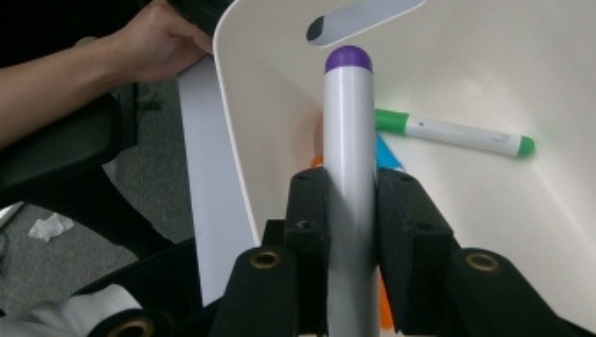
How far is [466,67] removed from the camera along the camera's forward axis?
0.950 ft

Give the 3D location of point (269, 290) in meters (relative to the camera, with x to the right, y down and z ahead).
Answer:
(-0.004, 0.020, 0.062)

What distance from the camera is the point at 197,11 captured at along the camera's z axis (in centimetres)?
29.1

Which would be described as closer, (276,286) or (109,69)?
(276,286)

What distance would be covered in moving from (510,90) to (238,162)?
221mm

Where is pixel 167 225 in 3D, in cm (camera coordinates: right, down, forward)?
(-38.1, 16.8, 113.8)

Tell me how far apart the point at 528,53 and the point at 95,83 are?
0.357 meters

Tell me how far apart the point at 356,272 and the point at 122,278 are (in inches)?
17.96

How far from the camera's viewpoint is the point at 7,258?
1253 millimetres

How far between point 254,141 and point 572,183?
209mm

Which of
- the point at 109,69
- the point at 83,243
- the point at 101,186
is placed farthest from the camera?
the point at 83,243

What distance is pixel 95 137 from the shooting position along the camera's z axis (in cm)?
36.1

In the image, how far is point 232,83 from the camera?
0.646 ft

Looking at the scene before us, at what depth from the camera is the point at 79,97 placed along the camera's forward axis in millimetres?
363

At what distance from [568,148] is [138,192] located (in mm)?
1194

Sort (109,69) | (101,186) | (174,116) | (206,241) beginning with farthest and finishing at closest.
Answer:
1. (174,116)
2. (101,186)
3. (109,69)
4. (206,241)

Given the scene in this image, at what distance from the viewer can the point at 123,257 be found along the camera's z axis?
1.135 m

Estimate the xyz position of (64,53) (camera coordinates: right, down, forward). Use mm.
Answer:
(-210, -104, 351)

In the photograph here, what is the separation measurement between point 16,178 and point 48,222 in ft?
3.524

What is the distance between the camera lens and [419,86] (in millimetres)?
301

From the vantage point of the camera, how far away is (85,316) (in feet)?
1.361

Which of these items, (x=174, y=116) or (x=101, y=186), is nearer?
(x=101, y=186)

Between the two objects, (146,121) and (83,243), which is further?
(146,121)
